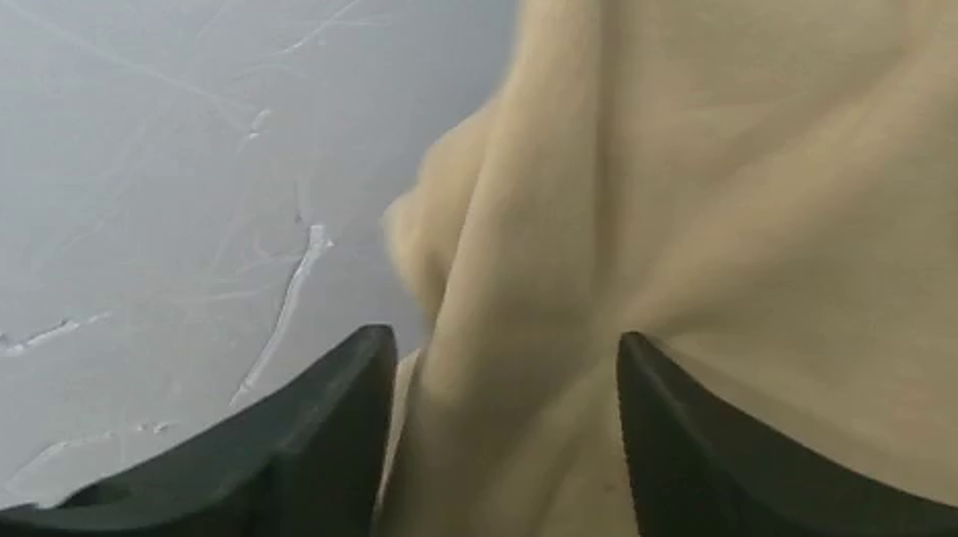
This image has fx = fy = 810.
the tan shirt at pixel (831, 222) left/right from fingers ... right 7.1 centimetres
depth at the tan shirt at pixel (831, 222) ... 17.3 centimetres
